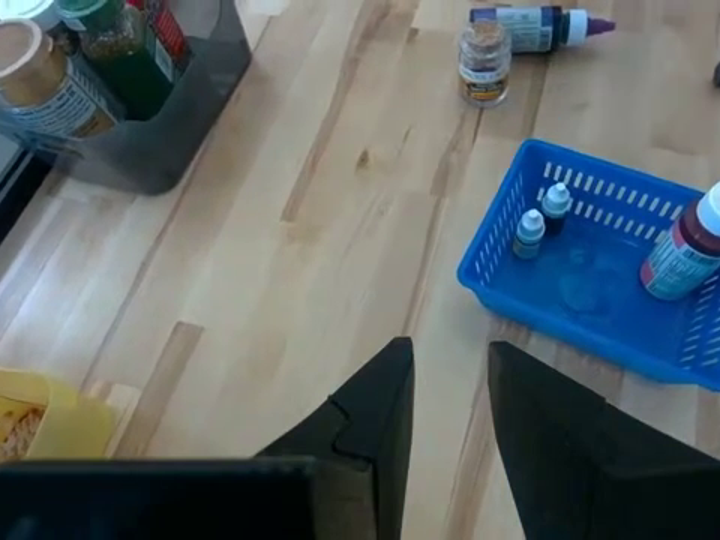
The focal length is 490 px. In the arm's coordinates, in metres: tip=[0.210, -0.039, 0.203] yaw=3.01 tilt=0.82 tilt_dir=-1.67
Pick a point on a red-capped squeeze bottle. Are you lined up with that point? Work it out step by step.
Red-capped squeeze bottle: pixel (701, 239)
Spot straight below the gripper: (435, 462)
Error right in the picture ≈ 0.139 m
Error up in the picture ≈ 0.099 m
Picture right, in the arm's axes = (cos(yaw), sin(yaw)) = (cos(3.01), sin(3.01)) = (-0.991, 0.131)
Picture up, in the arm's axes = (-sin(yaw), cos(yaw)) = (-0.131, -0.991)
Move = error right × picture right + error up × picture up = 0.139 × (-0.991, 0.131) + 0.099 × (-0.131, -0.991) = (-0.151, -0.080) m
Goal = tip + move = (0.210, -0.039) + (-0.151, -0.080) = (0.059, -0.119) m
Distance to move = √((-0.151)² + (-0.080)²) = 0.171 m
Lined up (within 0.02 m)? 0.171 ≥ 0.02, so no
